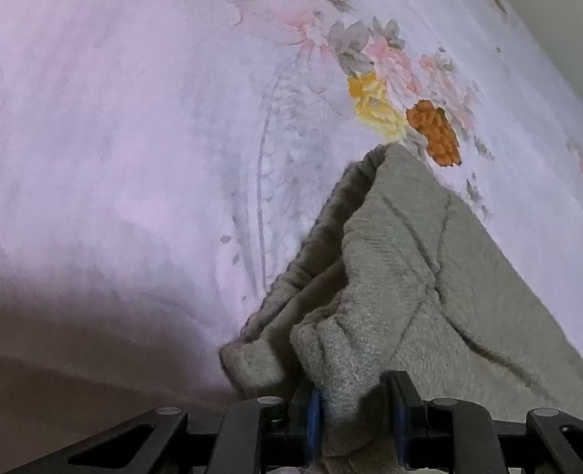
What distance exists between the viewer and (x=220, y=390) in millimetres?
144

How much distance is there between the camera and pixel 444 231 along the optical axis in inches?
8.52

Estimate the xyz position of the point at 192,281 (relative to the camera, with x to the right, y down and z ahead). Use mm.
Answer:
(-34, 15, 155)

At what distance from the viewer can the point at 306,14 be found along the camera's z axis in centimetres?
28.6

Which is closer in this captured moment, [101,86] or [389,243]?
[101,86]

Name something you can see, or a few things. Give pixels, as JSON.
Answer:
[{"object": "grey sweatpants", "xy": [418, 264]}]

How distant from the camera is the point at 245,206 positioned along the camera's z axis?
18.4cm

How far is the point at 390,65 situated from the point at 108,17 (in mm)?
232

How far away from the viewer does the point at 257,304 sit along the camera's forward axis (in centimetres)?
16.9

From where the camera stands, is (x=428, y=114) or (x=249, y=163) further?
(x=428, y=114)

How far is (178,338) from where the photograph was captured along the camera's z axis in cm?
14.3

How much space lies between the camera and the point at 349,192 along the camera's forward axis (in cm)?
23.4

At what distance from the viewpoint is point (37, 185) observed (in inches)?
5.13

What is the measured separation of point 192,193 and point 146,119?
35mm

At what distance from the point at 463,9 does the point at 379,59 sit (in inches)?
14.11

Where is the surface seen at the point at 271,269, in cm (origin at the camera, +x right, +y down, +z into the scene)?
(-0.8, 1.2, 18.0)

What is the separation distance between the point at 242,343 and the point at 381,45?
283mm

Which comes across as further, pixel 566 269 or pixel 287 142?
pixel 566 269
